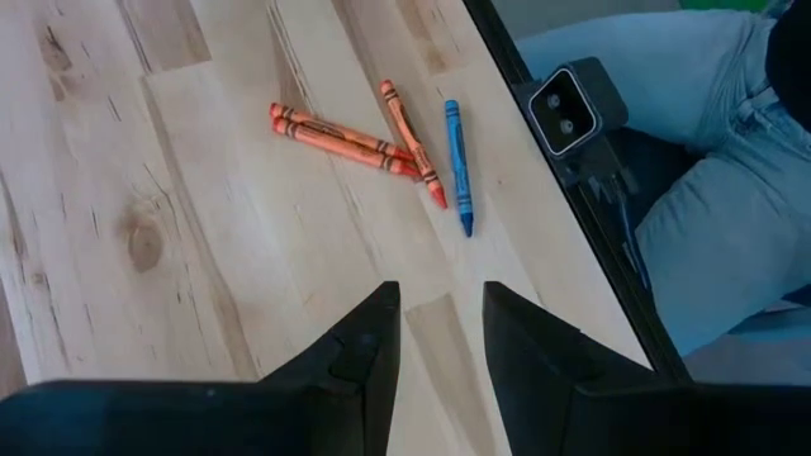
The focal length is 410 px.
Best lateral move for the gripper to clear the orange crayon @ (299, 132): right.
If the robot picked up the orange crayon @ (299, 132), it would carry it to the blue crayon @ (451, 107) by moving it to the right in the frame.
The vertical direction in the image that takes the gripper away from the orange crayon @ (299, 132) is down.
